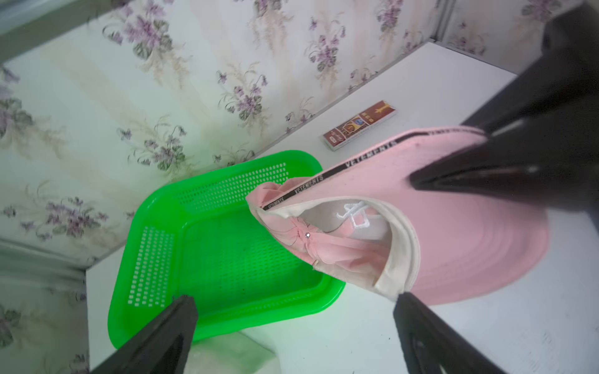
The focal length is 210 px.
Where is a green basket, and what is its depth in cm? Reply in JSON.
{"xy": [200, 250], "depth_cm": 44.8}
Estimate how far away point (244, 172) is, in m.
0.42
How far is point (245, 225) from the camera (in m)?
0.46
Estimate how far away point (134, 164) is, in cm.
44.1
